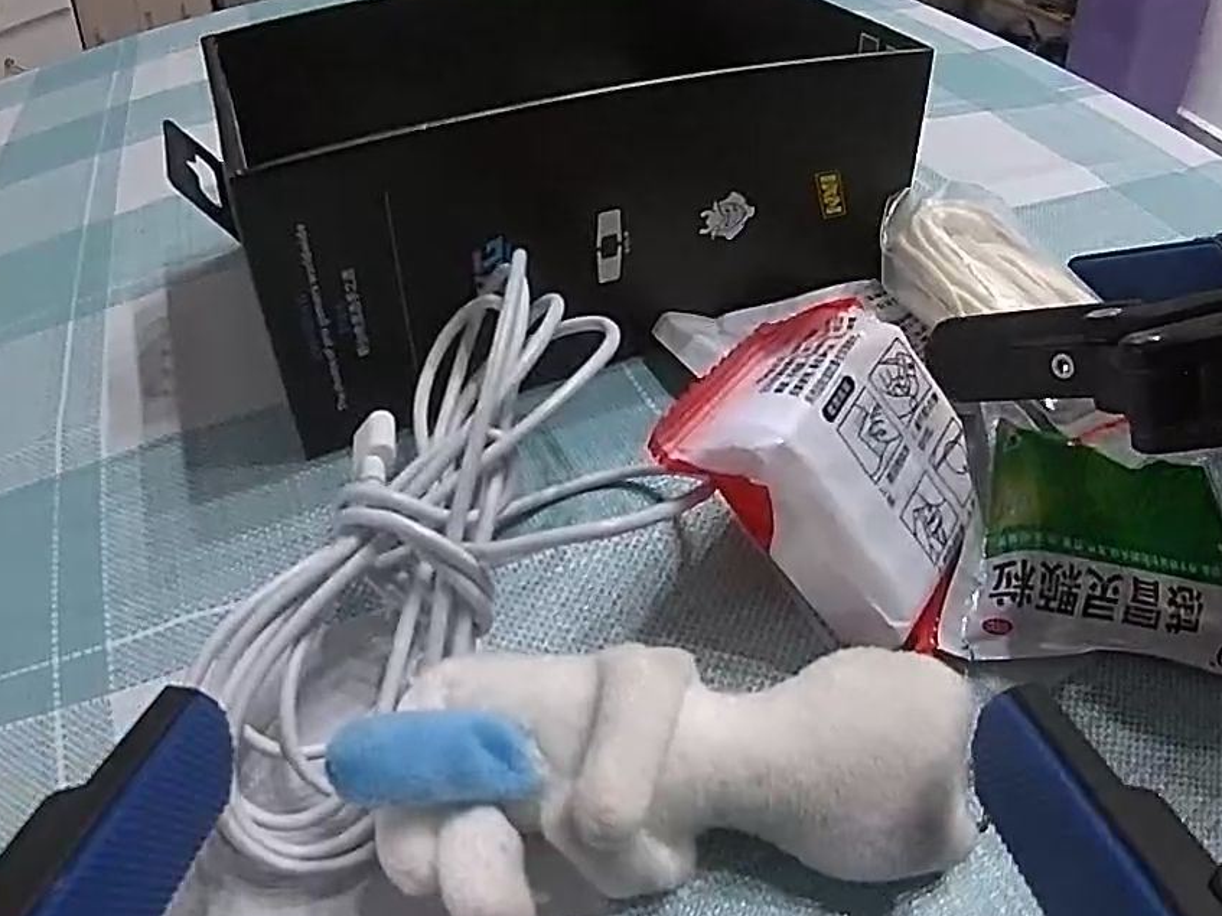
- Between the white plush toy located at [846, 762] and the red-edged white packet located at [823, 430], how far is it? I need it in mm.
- 55 mm
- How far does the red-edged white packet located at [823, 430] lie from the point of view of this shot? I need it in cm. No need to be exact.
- 15 cm
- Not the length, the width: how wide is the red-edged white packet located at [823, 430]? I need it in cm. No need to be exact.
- 6 cm
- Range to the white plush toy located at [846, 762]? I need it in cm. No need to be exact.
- 12 cm
